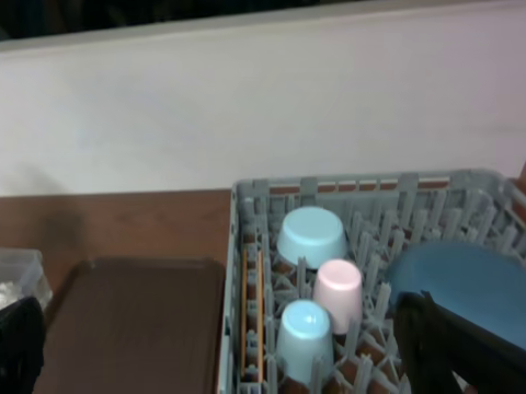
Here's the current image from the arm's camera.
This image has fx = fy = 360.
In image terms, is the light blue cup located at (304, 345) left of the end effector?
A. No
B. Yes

A. No

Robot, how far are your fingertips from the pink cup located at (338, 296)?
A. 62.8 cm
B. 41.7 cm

B. 41.7 cm

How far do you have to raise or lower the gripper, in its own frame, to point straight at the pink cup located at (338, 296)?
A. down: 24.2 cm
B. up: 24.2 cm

A. down: 24.2 cm

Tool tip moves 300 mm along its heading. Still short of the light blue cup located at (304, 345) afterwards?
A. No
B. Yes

A. No

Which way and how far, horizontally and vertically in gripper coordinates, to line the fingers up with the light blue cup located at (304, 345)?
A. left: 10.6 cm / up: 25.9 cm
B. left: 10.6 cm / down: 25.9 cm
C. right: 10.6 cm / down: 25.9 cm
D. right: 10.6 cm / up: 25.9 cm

C. right: 10.6 cm / down: 25.9 cm

